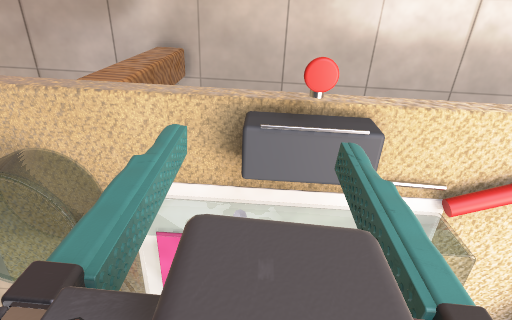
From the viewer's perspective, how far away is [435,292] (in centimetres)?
8.1

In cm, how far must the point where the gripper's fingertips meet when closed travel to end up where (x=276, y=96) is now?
24.8

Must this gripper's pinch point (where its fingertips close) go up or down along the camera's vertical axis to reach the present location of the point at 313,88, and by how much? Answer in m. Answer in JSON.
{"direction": "up", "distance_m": 0.068}

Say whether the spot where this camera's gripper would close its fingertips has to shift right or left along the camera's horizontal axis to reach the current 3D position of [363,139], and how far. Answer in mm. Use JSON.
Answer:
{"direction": "right", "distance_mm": 115}

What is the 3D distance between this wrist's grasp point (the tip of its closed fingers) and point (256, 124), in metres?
0.187

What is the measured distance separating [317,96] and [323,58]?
4.2cm

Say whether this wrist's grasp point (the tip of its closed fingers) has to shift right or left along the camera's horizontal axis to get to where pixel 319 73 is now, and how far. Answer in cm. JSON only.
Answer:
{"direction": "right", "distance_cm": 6.1}

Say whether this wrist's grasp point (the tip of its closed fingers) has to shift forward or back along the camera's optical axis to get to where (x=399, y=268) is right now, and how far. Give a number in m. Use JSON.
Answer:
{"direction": "back", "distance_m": 0.077}

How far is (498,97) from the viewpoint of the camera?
3.658ft

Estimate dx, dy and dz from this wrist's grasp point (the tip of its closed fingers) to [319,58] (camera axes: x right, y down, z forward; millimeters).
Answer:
(60, -95, 144)

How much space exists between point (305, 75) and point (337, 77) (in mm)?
33

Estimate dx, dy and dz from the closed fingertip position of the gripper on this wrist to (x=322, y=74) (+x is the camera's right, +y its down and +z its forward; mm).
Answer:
(64, -80, 149)

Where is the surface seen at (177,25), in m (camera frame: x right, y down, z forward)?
(-0.265, -0.455, 1.056)

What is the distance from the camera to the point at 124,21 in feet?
3.471

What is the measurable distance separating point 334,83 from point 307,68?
0.032m

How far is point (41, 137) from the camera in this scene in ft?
1.413

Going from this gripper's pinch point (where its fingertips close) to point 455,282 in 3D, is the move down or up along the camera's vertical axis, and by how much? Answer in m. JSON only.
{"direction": "down", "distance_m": 0.040}

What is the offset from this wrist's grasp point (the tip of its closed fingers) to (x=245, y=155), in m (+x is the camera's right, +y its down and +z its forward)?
(-0.016, 0.001, 0.194)

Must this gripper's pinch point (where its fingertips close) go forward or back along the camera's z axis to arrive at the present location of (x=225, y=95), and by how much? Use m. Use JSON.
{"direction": "forward", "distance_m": 0.230}

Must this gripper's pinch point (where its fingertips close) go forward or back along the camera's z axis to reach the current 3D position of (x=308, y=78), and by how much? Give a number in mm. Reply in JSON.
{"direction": "forward", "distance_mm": 152}
